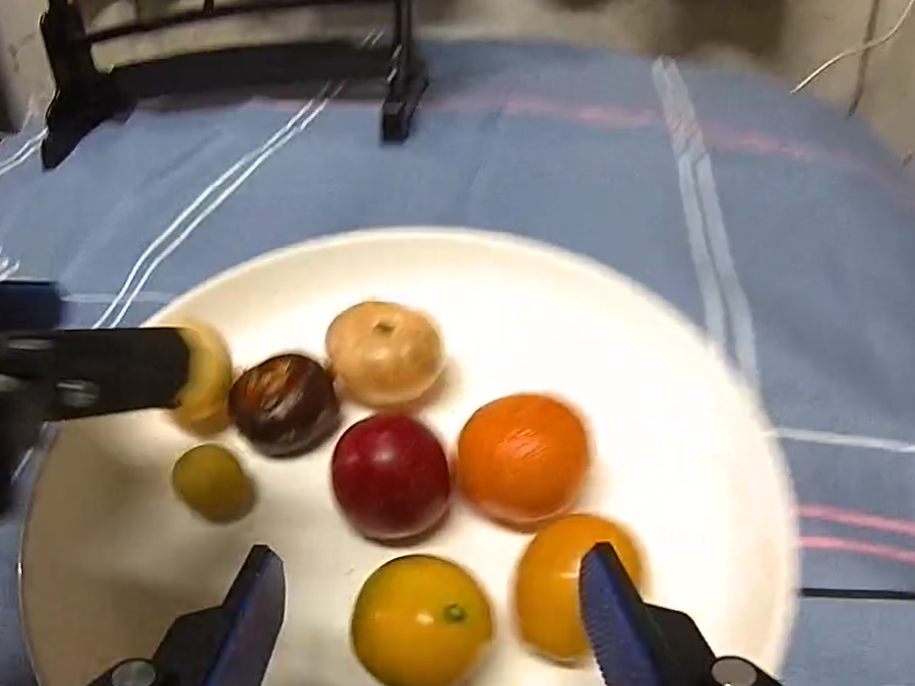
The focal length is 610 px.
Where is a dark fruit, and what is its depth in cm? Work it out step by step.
Location: (281, 402)
Endpoints: (239, 429), (333, 382)
Apparent size = √((333 - 239)² + (429 - 382)²) = 105 px
Physical size ≈ 3.9 cm
Distance from the camera = focal length · physical size / apparent size = 610 · 3.9 / 105 = 22.7 cm
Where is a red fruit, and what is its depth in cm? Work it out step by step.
Location: (391, 464)
Endpoints: (391, 413), (391, 540)
Apparent size = 540 - 413 = 127 px
Physical size ≈ 3.9 cm
Distance from the camera = focal length · physical size / apparent size = 610 · 3.9 / 127 = 18.7 cm
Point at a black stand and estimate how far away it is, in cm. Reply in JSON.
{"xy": [90, 94], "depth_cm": 47.4}
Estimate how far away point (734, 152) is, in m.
0.369
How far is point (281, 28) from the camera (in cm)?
100.7
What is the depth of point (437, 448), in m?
0.183
